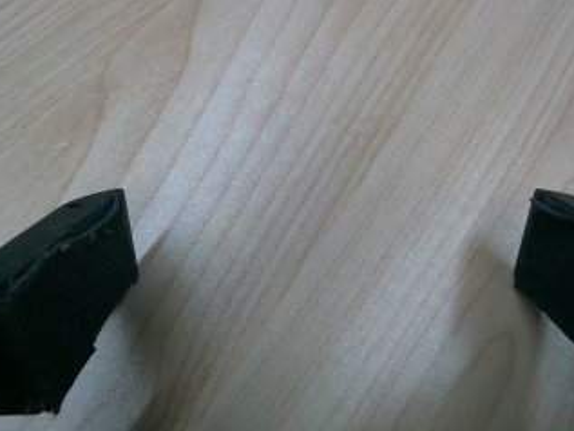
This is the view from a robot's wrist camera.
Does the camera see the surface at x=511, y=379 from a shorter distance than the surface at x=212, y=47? Yes
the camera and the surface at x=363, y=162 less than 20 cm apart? Yes
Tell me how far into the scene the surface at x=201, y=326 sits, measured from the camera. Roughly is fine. About 9 cm
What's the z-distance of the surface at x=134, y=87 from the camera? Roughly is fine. About 12 cm
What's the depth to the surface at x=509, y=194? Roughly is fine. About 10 cm
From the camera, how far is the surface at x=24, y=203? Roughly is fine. About 10 cm
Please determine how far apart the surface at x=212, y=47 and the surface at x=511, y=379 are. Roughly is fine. About 12 cm
